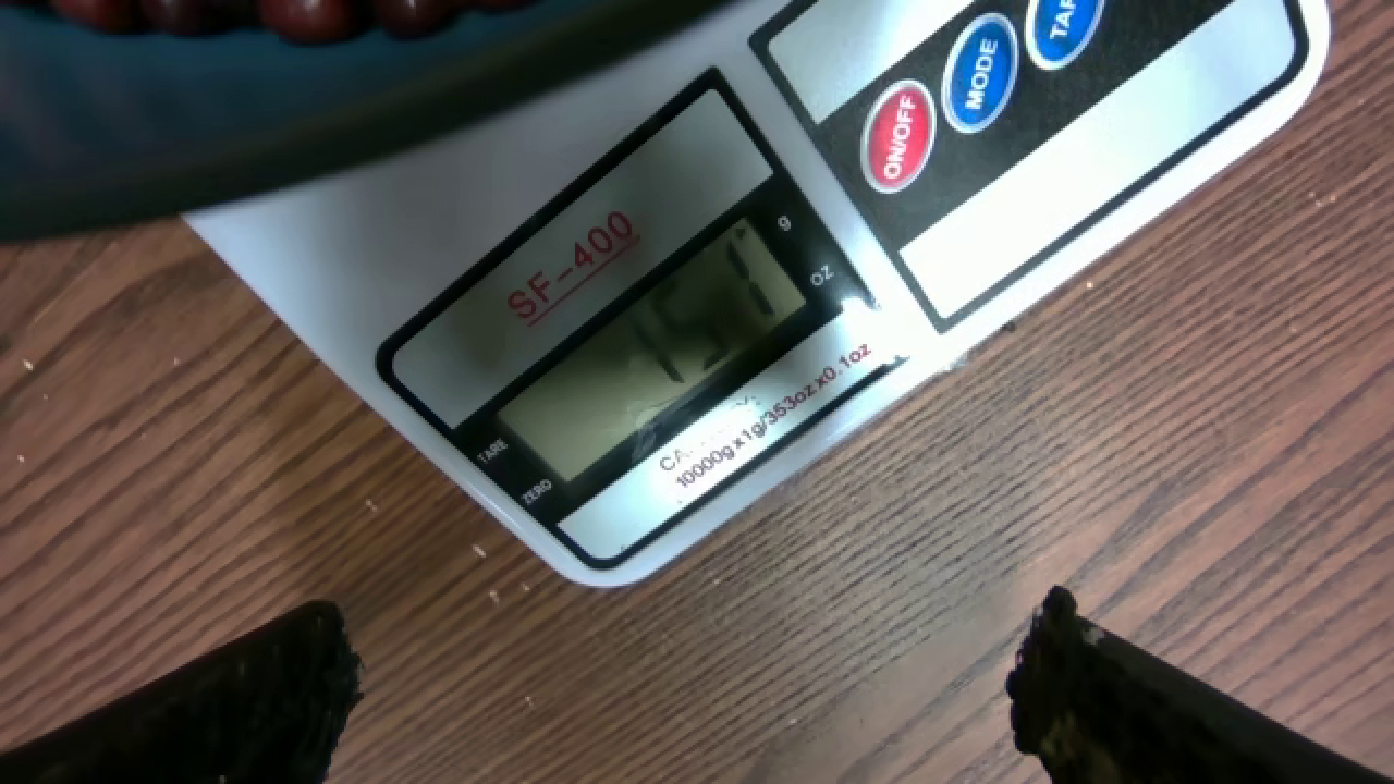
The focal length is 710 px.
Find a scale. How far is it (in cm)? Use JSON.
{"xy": [632, 290], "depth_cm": 11.0}
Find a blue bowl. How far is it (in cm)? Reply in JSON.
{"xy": [157, 123], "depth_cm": 9.8}
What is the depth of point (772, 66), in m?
0.099
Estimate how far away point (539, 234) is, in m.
0.105
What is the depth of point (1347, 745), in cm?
17.0
